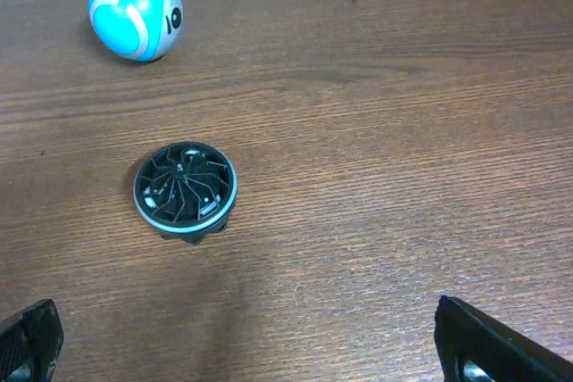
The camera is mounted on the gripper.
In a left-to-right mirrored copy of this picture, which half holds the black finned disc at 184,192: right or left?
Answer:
Right
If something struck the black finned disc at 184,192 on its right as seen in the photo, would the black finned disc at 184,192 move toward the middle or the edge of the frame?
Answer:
The edge
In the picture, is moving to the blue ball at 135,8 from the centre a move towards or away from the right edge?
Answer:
Away from
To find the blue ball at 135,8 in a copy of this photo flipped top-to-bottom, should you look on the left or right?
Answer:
Left
